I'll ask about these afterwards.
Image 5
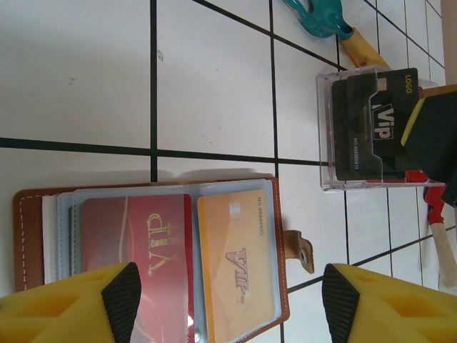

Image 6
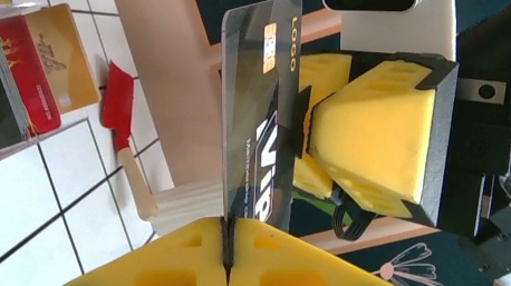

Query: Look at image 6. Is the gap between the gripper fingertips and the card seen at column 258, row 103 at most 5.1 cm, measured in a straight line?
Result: yes
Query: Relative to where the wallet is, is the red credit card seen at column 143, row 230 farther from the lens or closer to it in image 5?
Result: closer
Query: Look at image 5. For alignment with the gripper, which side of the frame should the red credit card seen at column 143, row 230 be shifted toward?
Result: right
